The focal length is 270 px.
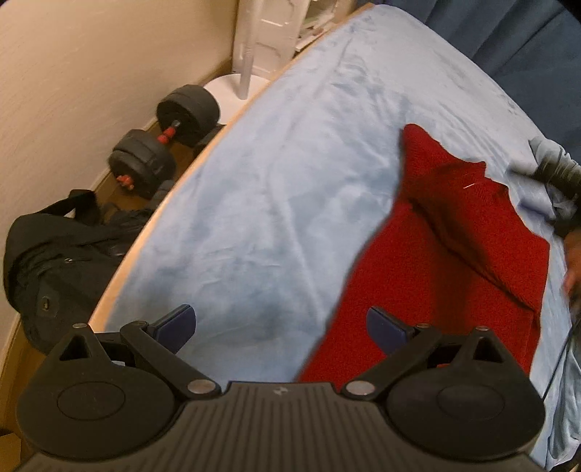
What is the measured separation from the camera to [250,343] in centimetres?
24.1

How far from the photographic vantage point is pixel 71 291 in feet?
0.98

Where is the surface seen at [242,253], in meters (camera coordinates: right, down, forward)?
(-0.042, 0.010, 0.262)

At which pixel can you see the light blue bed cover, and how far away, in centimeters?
[272, 181], 29.1 centimeters

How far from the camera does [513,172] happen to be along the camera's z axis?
53.1cm

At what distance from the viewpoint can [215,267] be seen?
252 millimetres

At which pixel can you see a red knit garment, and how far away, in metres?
[453, 254], 0.349 metres

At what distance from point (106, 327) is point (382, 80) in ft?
2.00

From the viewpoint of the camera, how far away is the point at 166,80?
700 millimetres

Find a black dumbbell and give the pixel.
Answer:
[163,142]

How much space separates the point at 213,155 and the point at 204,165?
0.059 ft

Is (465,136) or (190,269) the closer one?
(190,269)

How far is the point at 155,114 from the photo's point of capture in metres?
0.75

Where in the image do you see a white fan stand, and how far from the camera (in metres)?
(247, 54), 0.733 metres

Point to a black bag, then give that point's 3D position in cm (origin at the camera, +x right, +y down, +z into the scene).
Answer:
(54, 254), at (-33.9, 1.7, 28.5)

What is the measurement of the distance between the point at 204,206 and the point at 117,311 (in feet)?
0.47

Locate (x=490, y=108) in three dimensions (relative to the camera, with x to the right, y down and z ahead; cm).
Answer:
(70.1, -46.1, 63.8)

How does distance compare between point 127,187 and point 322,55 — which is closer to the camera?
point 322,55

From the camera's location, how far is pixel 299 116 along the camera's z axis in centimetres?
33.6

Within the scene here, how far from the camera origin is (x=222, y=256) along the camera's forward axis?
256 mm

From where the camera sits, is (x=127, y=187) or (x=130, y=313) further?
(x=127, y=187)

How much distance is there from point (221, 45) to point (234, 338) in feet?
3.48
